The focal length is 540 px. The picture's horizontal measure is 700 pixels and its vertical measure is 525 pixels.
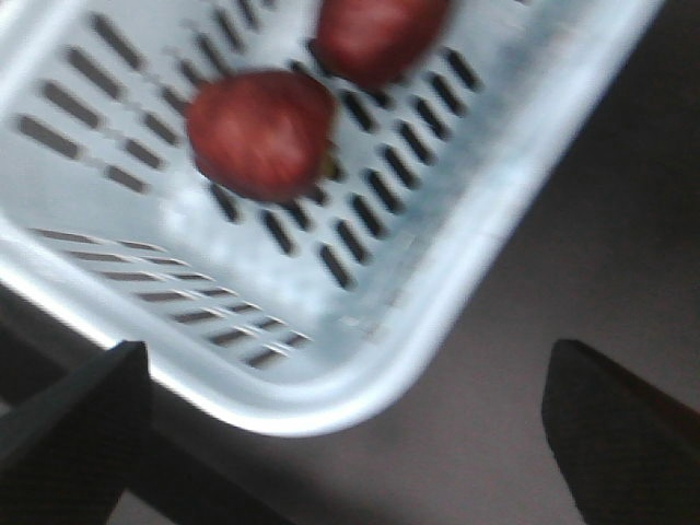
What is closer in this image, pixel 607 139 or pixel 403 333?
pixel 403 333

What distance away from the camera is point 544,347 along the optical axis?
12.72 inches

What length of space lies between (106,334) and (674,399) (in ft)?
0.56

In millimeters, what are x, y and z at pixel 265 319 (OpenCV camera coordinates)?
(-46, 40, 294)

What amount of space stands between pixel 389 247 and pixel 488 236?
130 millimetres

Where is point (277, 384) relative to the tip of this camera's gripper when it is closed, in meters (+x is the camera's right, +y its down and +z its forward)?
(-0.027, 0.020, 0.077)

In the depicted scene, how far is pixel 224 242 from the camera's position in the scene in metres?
0.32

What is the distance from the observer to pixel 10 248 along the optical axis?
199 mm

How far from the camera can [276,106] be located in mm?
276

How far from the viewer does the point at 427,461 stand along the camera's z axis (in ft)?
1.04

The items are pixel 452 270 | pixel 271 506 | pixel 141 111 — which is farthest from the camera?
pixel 271 506

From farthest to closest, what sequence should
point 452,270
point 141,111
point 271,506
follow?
point 271,506
point 141,111
point 452,270

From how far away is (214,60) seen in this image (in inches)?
11.54

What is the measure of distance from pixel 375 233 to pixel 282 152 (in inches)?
3.05

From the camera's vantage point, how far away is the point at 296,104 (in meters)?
0.28

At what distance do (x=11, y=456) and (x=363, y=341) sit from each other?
0.14m

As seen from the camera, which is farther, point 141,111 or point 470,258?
point 141,111

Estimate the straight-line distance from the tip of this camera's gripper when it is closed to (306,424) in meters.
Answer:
0.08

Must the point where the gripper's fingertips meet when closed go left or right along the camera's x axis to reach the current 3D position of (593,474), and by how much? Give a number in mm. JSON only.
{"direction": "right", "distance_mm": 45}

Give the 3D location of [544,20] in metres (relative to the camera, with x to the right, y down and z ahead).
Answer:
(0.107, -0.126, 0.305)

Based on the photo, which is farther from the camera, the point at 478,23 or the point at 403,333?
the point at 478,23

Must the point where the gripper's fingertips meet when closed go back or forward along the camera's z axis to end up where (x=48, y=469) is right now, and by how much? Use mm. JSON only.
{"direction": "back", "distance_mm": 39}

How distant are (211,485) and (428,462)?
0.416 ft

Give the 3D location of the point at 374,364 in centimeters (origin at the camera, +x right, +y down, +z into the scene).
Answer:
(0.8, 4.2, 19.4)

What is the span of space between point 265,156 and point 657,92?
250 millimetres

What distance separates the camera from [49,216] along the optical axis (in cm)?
23.1

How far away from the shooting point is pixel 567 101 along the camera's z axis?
0.19m
